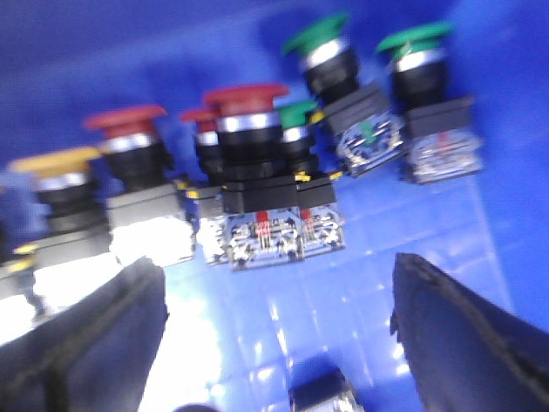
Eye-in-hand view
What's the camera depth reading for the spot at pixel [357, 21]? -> Roughly 21.6 centimeters.
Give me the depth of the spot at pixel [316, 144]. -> Estimated at 22.7 centimeters.
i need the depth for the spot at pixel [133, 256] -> Somewhere near 19.3 centimeters.
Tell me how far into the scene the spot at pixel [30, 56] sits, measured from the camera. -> It's 20.2 centimeters away.
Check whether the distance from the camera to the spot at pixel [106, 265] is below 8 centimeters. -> no
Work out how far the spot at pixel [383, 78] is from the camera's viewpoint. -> It's 21.9 centimeters away.
